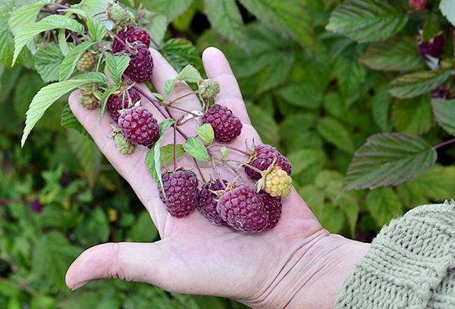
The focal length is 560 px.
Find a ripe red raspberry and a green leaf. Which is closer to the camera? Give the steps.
Ripe red raspberry: pixel (243, 209), depth ≈ 25.4 cm
Green leaf: pixel (389, 161), depth ≈ 32.5 cm
Comparison: 25.4 < 32.5
Closer: ripe red raspberry
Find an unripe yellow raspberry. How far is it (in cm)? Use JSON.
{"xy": [277, 182], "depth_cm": 26.2}
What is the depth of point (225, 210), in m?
0.26
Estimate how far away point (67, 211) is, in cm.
44.2
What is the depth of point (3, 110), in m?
0.43
